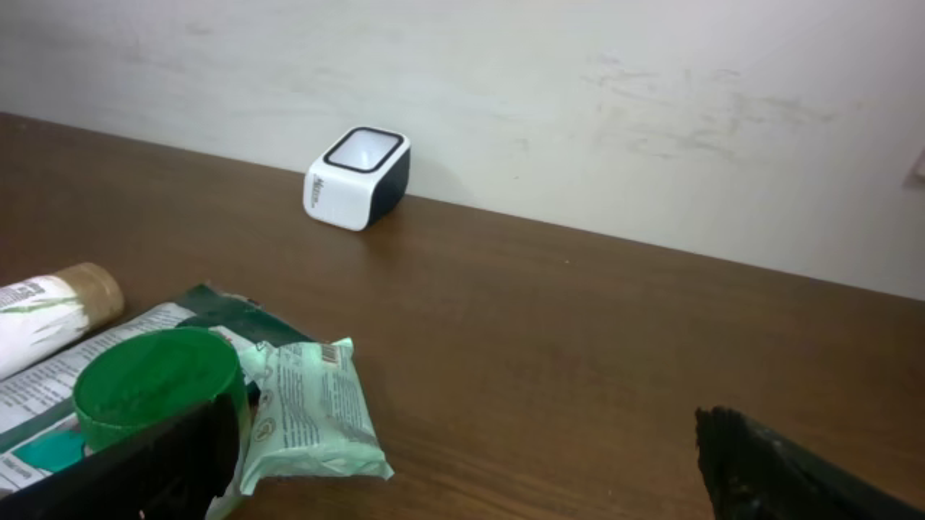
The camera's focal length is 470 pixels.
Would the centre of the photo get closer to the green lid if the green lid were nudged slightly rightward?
Yes.
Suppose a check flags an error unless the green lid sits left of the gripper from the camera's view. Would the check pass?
Yes.
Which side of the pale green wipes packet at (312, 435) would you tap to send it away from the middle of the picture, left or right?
Right.
